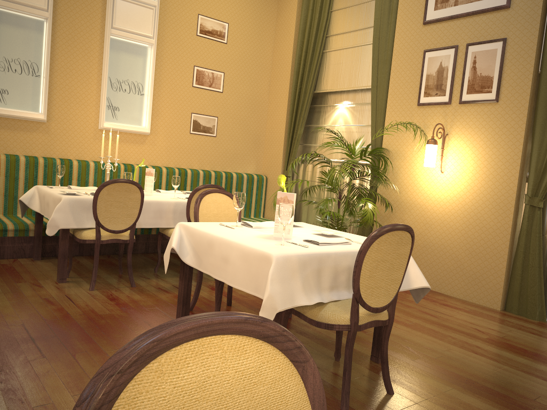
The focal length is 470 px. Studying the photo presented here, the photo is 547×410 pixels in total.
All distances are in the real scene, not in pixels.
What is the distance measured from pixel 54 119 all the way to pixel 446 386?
5020mm

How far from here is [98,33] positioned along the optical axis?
228 inches

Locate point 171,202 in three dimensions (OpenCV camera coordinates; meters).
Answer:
(-0.99, -0.03, 4.60)

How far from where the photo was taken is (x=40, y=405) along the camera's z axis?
215 cm

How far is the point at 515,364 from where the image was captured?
3215 millimetres

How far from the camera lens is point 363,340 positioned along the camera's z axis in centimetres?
340

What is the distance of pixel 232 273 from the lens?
101 inches

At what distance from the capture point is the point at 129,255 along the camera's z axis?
416 cm

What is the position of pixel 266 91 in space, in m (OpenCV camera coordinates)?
(-0.11, -1.79, 7.45)

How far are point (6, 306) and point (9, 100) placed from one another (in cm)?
293

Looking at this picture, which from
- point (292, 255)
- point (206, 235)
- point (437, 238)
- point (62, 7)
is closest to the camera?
point (292, 255)

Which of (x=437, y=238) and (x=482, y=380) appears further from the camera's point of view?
(x=437, y=238)

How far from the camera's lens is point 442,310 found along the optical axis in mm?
4368

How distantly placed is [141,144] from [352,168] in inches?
112

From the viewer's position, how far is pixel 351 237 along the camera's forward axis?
124 inches

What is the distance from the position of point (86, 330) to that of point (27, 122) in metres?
3.34

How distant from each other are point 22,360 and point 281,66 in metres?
5.74

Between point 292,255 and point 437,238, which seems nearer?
point 292,255

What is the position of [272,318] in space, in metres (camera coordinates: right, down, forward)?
(0.00, 0.54, 2.23)

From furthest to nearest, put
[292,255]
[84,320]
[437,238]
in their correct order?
[437,238], [84,320], [292,255]

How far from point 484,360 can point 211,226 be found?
2069 millimetres

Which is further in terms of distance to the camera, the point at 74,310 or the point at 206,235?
the point at 74,310

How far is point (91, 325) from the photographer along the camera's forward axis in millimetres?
3178
